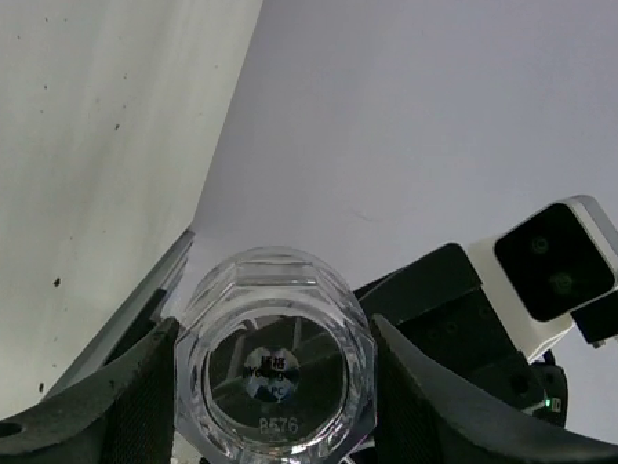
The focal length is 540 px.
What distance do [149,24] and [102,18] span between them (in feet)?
0.205

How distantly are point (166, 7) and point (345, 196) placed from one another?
0.545 metres

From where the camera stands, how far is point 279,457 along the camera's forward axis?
0.419 ft

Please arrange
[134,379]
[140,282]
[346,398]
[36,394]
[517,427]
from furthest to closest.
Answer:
1. [140,282]
2. [36,394]
3. [346,398]
4. [134,379]
5. [517,427]

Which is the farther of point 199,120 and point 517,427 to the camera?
point 199,120

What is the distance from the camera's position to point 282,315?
0.418ft

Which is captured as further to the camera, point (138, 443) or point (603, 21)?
point (603, 21)

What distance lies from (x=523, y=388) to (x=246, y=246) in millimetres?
633

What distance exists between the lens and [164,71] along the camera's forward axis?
12.39 inches

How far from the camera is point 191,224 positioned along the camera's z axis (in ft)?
2.656

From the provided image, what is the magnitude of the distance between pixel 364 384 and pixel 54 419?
0.074 m

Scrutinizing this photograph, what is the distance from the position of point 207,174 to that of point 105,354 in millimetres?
434

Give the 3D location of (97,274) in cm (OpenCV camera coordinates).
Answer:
(-12.7, 2.5, 31.6)

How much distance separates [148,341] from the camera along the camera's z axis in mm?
121

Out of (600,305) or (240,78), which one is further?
(240,78)

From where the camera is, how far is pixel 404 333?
22.5cm

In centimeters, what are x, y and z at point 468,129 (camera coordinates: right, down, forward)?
(22.3, -14.4, 78.3)

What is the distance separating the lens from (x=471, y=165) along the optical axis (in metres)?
0.794

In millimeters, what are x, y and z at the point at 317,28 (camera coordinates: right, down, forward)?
(11, -275, 746)

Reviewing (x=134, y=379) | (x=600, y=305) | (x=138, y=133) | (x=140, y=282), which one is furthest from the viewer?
(x=140, y=282)

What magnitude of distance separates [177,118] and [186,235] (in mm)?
394

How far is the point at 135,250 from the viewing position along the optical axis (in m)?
0.411

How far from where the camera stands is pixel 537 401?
0.214m
